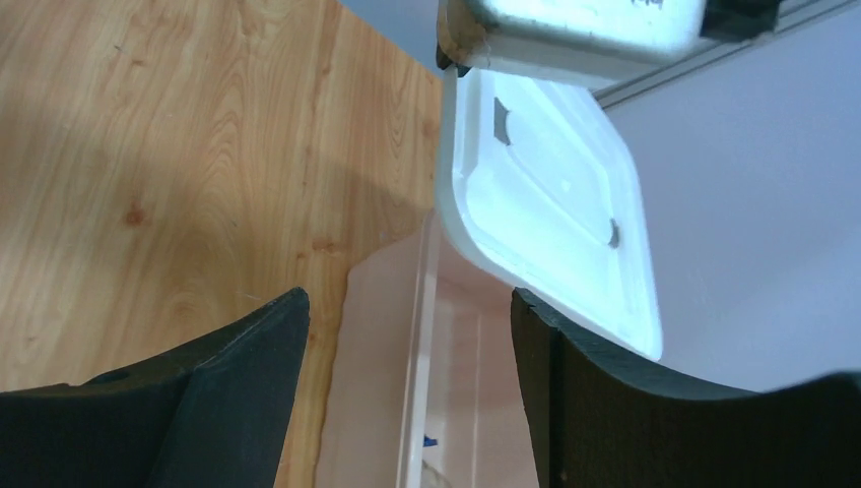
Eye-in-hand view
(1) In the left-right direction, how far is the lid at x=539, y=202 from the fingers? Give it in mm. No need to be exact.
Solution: Right 80mm
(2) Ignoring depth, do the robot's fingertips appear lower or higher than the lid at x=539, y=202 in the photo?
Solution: Lower
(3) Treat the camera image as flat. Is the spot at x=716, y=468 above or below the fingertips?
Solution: Below
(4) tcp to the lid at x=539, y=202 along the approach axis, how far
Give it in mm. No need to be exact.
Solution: Around 125mm
